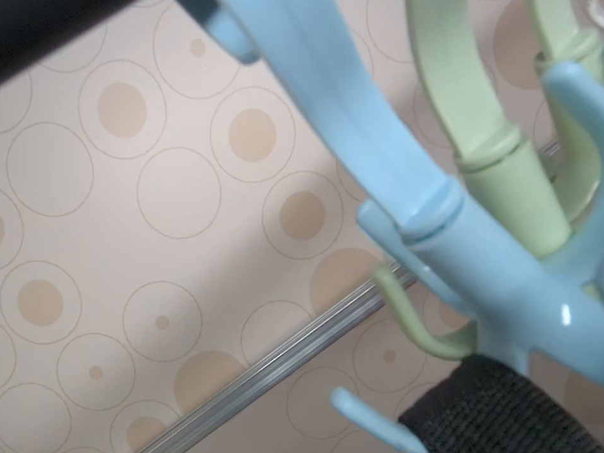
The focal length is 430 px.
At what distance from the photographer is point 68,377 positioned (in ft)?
1.669

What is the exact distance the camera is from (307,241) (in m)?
0.553

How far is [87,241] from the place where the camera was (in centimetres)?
49.6

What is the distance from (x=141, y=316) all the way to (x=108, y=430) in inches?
6.36

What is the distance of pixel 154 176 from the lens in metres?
0.504

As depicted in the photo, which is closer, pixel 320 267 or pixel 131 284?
pixel 131 284

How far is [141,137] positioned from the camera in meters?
0.497

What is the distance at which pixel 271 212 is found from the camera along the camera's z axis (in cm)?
53.9

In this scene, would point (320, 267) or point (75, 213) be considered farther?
point (320, 267)

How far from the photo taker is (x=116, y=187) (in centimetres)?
49.7

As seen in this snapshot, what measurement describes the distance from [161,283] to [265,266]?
5.29 inches

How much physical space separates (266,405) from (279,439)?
0.055m

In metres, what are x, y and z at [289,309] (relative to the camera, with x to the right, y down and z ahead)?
(-0.020, 0.105, 0.560)

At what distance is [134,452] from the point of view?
0.538 m

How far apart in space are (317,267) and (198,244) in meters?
0.157

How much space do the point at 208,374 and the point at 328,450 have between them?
0.206m

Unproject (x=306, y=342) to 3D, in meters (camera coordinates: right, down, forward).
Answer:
(0.002, 0.142, 0.547)

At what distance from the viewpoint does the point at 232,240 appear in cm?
53.3

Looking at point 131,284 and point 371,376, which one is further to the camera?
point 371,376

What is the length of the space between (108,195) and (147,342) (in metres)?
0.184

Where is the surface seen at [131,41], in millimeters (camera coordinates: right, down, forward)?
(-198, -197, 484)
